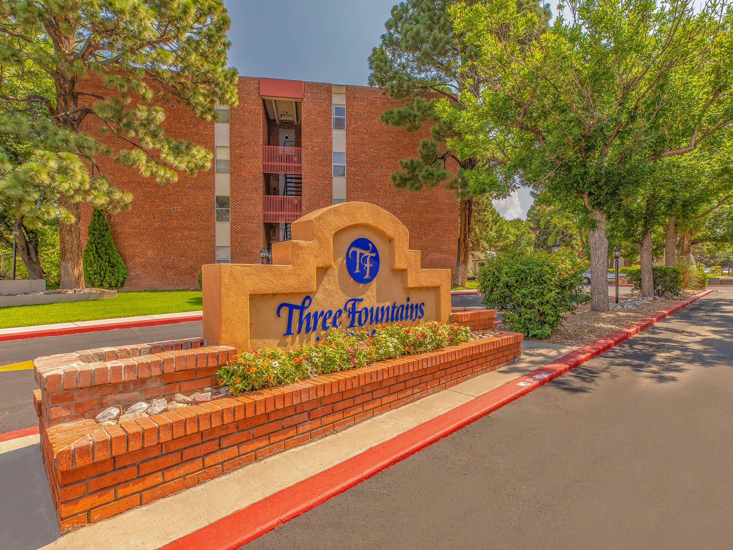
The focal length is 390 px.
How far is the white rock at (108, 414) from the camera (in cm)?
316.6
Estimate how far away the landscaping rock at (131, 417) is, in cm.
312.7
